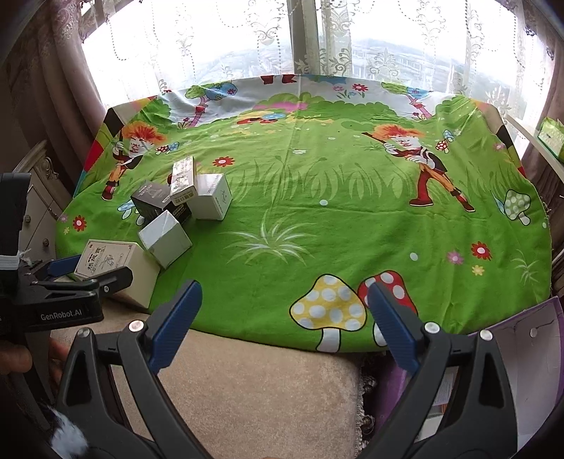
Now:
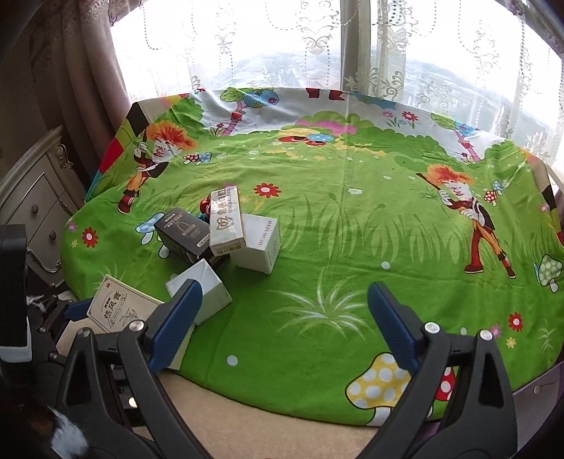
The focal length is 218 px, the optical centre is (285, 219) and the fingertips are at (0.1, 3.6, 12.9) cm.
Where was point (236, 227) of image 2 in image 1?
[189, 180]
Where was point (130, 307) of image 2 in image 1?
[108, 253]
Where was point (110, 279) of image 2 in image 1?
[92, 241]
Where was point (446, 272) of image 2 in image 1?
[387, 205]
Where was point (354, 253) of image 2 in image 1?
[294, 196]
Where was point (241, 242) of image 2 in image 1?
[192, 190]
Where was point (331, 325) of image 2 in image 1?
[273, 253]
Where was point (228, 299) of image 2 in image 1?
[188, 243]
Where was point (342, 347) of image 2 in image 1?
[283, 271]
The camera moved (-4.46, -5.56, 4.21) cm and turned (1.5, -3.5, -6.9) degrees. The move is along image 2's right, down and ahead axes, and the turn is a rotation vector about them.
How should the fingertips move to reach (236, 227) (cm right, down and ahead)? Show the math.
Same point in image 1: (189, 180)
Lens distortion: too large to triangulate
Estimated depth ≈ 18.7 cm
Right of the camera = (x - centre x) × depth / focal length = (236 - 285) × 18.7 / 218 = -4.2 cm
Down from the camera = (y - centre y) × depth / focal length = (227 - 219) × 18.7 / 218 = 0.7 cm
Offset = (right, down, depth) - fingertips = (-4.2, 0.7, 18.7) - (0.1, 3.6, 12.9) = (-4.3, -2.9, 5.8) cm
Between the fingers? no
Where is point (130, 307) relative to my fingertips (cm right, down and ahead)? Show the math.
Same point in image 1: (108, 253)
Lens distortion: too large to triangulate
Estimated depth ≈ 13.6 cm
Right of the camera ≈ -12.9 cm
Down from the camera ≈ 7.3 cm
Offset = (right, down, depth) - fingertips = (-12.9, 7.3, 13.6) - (0.1, 3.6, 12.9) = (-13.0, 3.7, 0.7) cm
Between the fingers? no
